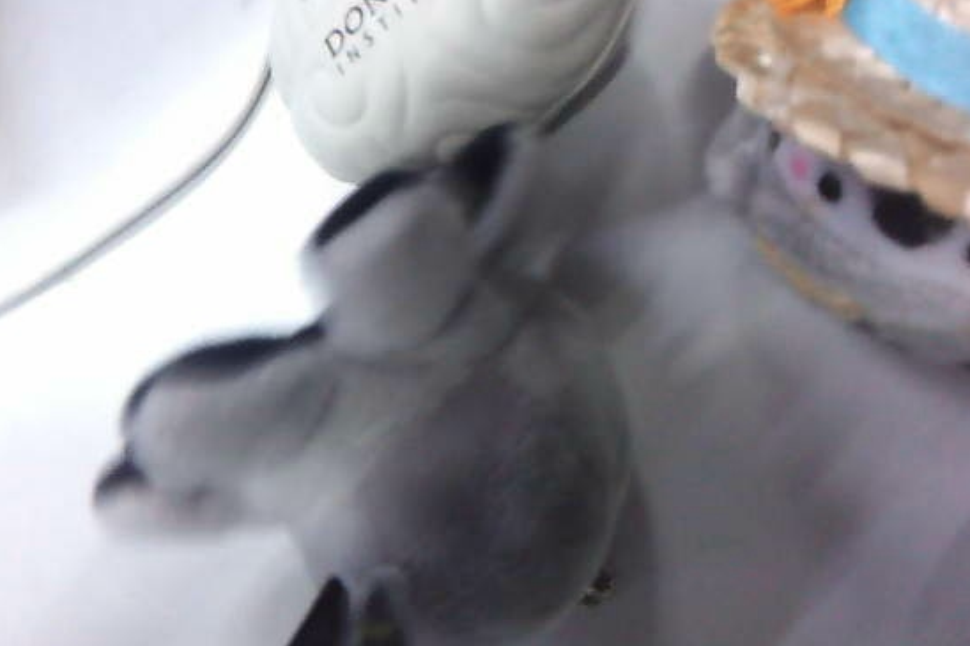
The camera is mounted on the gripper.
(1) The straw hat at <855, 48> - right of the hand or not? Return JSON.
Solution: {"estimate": true}
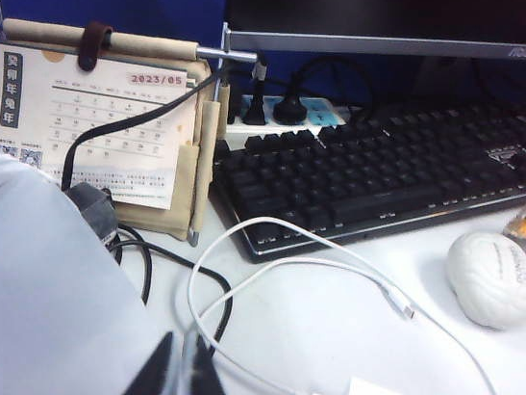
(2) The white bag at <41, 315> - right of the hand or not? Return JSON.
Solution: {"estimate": false}
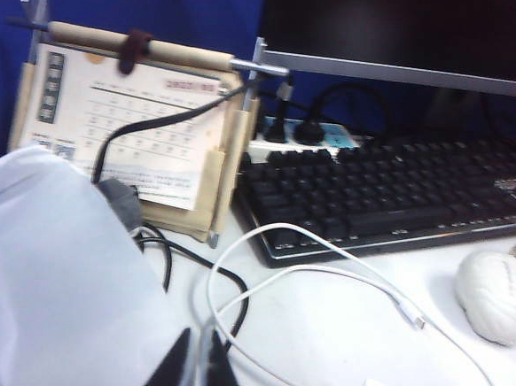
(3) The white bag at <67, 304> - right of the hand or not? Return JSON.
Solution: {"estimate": false}
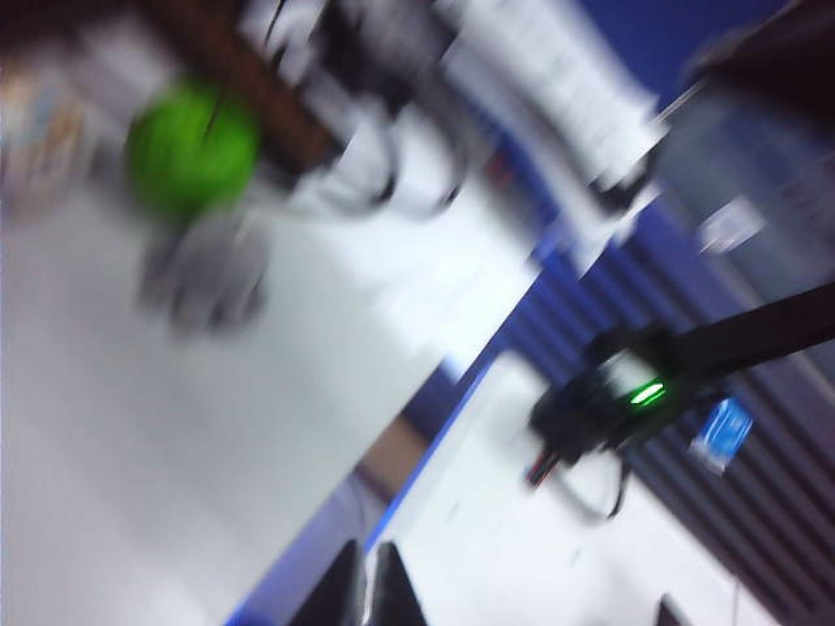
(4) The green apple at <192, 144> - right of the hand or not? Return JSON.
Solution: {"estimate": false}
